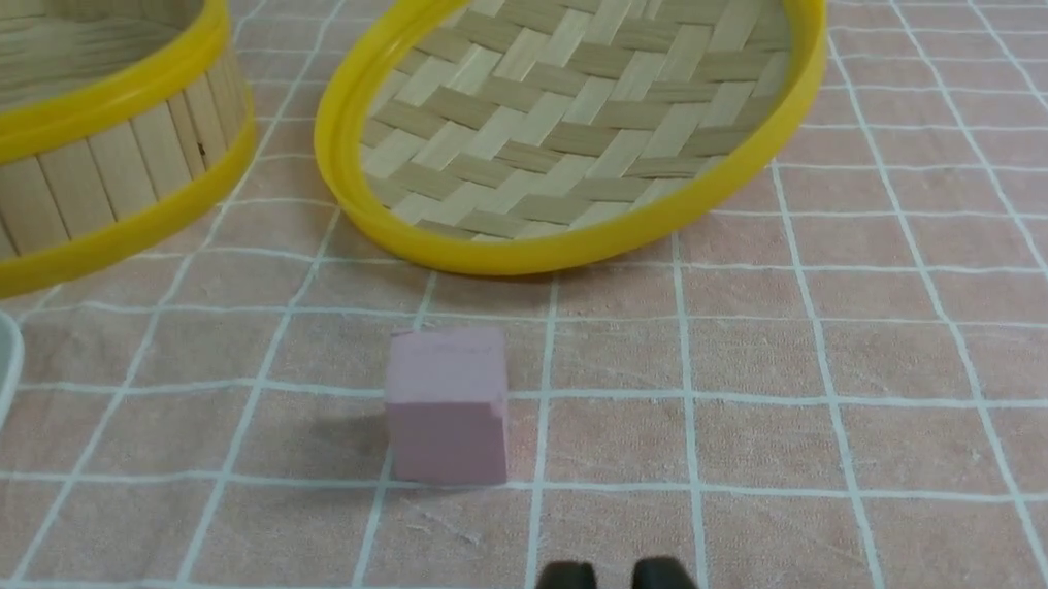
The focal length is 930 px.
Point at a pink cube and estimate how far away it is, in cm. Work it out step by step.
Pixel: (445, 388)
Opposite edges: (446, 329), (446, 484)
Size in the image = 484 - 329 = 155 px
Actual size ≈ 4.7 cm
Distance = focal length · actual size / size in the image = 930 · 4.7 / 155 = 28.2 cm
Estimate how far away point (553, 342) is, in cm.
33.5
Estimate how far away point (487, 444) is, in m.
0.275
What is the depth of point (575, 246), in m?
0.345
